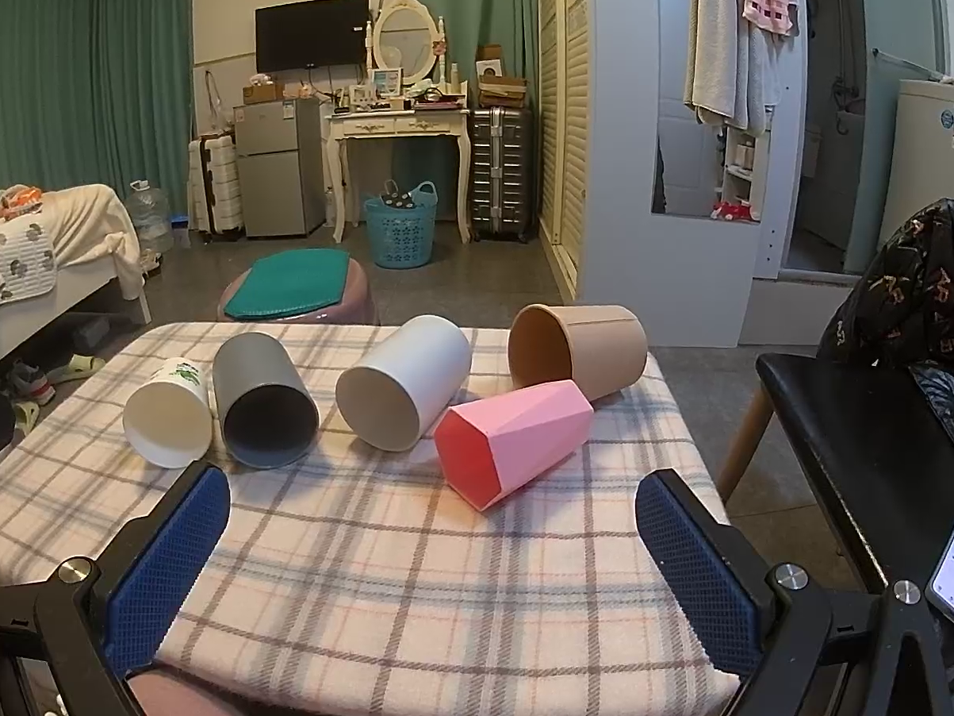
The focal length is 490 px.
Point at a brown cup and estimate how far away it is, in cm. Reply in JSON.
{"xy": [583, 349], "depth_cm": 34.0}
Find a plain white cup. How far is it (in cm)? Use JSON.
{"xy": [404, 381], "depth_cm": 32.2}
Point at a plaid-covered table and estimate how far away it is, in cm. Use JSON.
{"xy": [396, 587], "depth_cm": 24.1}
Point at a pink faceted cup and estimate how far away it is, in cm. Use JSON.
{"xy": [515, 436], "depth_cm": 27.8}
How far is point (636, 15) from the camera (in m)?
1.062
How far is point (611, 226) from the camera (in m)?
1.351
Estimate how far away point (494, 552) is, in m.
0.262
